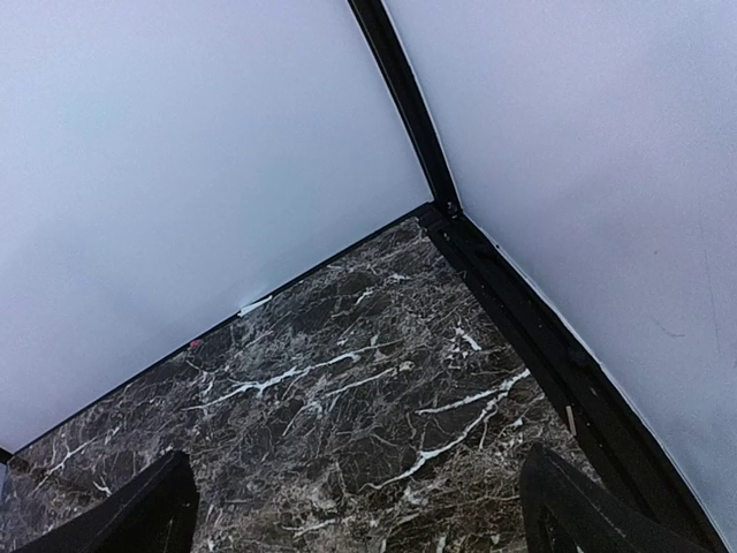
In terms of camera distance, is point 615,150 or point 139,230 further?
point 139,230

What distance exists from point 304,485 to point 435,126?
0.46m

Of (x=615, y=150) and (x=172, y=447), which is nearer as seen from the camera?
(x=615, y=150)

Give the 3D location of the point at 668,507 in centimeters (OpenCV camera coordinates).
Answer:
(25.2, 18.6, 21.3)

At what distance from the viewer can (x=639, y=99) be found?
0.15 metres

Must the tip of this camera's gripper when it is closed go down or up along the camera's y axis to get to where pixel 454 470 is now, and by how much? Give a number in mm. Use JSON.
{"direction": "down", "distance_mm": 120}

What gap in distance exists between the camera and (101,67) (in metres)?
0.35

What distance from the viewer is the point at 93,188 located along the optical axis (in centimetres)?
43.1

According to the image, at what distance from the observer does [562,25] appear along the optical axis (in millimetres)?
169

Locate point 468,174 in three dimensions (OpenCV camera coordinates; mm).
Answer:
(141, -132, 482)

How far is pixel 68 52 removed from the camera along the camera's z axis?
32.0 centimetres

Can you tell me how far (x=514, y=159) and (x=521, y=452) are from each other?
264mm

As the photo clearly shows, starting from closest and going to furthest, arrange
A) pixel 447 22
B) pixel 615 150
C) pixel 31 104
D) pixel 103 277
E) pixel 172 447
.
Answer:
pixel 615 150
pixel 447 22
pixel 31 104
pixel 172 447
pixel 103 277

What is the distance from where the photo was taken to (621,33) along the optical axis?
0.13 meters

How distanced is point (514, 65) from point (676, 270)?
7.02 inches

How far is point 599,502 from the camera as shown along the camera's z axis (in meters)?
0.06

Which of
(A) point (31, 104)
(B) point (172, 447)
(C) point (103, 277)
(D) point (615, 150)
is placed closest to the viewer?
(D) point (615, 150)

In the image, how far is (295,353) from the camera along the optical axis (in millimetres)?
491

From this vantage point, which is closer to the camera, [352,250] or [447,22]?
[447,22]

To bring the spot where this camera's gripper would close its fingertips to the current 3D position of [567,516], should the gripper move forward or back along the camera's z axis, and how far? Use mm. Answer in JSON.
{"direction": "back", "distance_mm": 22}

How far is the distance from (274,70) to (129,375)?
0.58 m

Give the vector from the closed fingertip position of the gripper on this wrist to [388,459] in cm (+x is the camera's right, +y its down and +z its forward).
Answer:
(2.9, 12.2, 25.7)

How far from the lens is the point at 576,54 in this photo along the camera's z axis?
175 millimetres

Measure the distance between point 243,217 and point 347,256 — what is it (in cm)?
15.8

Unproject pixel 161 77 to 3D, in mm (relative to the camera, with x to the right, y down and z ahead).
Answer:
(-230, -234, 383)

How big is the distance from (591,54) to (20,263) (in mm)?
700

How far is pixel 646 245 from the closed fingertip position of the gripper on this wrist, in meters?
0.23
